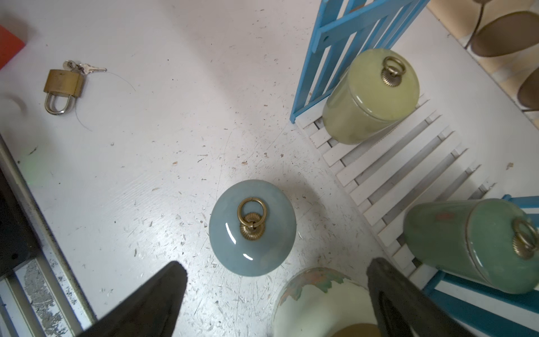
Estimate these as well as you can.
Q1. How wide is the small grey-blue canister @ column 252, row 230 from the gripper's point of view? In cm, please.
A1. 7.9cm

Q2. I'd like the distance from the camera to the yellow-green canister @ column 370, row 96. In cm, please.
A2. 18.9cm

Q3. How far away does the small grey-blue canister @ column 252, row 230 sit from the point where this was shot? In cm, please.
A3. 15.9cm

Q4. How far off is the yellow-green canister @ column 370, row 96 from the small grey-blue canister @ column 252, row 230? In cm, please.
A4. 16.6cm

